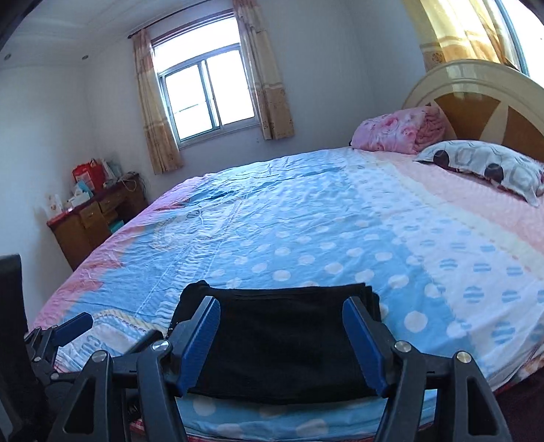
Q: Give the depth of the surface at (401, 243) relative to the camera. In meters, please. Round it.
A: 0.36 m
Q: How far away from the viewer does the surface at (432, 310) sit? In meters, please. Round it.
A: 0.21 m
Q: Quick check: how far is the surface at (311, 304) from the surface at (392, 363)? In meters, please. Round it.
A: 0.19 m
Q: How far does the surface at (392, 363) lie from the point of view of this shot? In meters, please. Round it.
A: 0.06 m
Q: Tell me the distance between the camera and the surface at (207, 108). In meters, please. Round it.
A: 2.28 m
